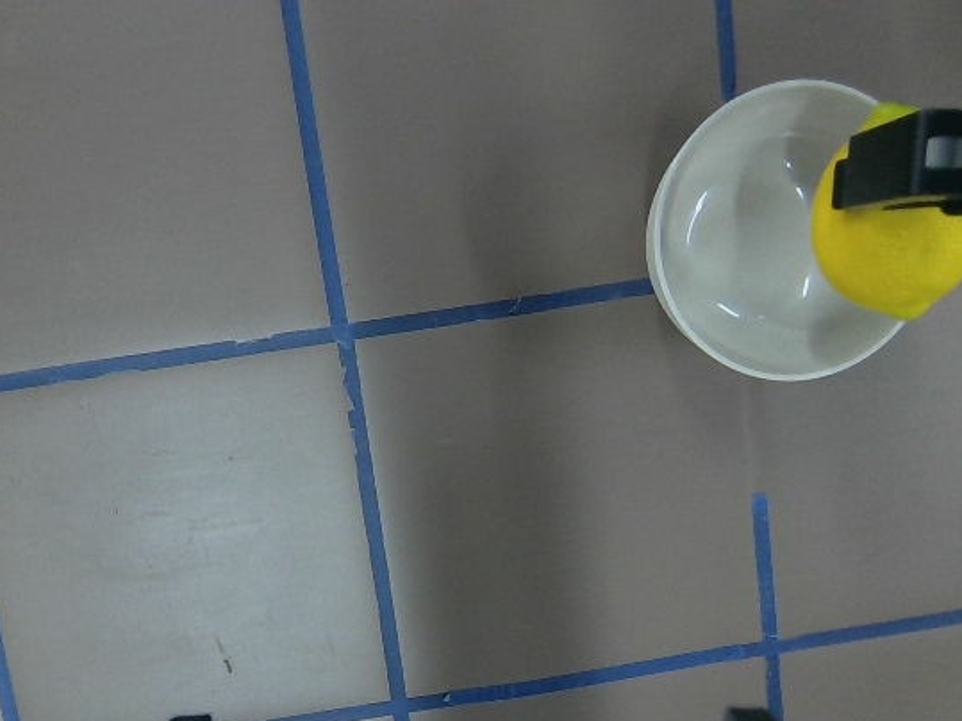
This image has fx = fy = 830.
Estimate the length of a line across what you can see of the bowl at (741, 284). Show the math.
Actual size ≈ 14.7 cm
Edges: (750, 91), (785, 379)
Size in the image = sqrt((785 - 750)^2 + (379 - 91)^2) = 290 px
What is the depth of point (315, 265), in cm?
48.0
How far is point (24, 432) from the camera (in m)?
0.487
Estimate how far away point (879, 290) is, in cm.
37.9
